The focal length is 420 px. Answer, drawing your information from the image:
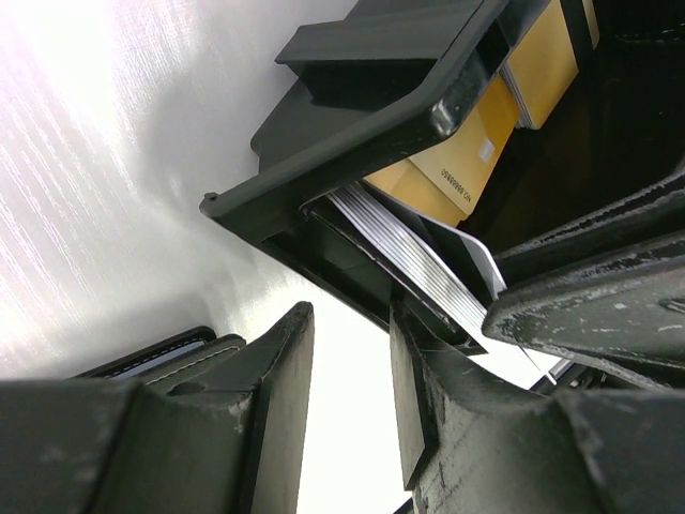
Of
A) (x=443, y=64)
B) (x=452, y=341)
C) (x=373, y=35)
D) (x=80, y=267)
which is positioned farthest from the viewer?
(x=452, y=341)

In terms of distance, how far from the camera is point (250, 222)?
4.04 inches

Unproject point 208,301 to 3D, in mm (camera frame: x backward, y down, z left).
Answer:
(-146, 15, 49)

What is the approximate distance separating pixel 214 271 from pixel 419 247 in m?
0.072

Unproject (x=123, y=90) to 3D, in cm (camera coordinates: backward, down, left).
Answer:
(-11.0, -4.4, 6.0)

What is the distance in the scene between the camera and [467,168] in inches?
6.75

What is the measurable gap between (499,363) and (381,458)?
10.9 centimetres

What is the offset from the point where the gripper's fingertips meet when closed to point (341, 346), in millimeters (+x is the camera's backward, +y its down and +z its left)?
(-44, 22, 4)

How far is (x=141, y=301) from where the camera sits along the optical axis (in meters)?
0.132

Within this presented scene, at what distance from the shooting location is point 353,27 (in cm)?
10.6

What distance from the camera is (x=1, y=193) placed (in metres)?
0.103

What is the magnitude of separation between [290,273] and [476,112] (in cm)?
9.8

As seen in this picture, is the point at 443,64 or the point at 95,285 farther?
the point at 95,285

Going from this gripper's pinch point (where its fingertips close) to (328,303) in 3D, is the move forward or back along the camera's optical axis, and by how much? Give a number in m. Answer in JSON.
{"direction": "forward", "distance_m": 0.030}

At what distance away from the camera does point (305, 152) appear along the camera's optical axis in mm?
90

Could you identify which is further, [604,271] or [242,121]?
[242,121]

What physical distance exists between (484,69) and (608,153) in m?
0.123

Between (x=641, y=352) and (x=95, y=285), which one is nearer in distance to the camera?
(x=641, y=352)

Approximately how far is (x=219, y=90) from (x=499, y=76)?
111 mm

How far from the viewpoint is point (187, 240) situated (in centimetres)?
13.4

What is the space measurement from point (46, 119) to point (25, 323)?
0.057 m

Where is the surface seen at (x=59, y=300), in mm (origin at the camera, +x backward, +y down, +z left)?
(-119, 12, 83)

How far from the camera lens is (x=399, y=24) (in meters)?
0.095

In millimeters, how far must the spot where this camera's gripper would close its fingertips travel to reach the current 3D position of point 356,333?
50

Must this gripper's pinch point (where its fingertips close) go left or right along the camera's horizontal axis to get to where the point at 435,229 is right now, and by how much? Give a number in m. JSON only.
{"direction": "right", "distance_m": 0.022}

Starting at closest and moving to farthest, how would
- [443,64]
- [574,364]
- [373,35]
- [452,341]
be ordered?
[443,64] < [373,35] < [452,341] < [574,364]

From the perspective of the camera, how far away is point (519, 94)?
175 mm
